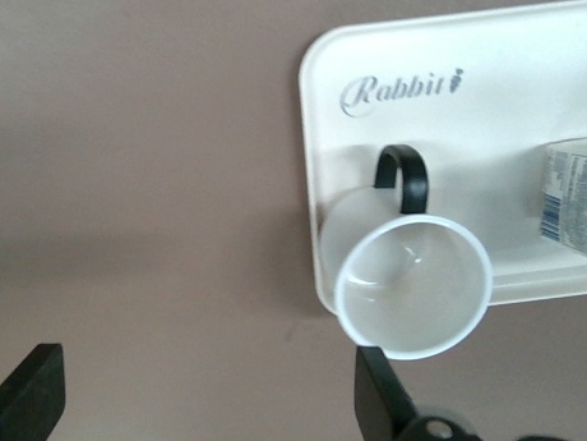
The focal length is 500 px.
Is the cup near (414, 283) less than 50 centimetres from the gripper's fingertips?
yes
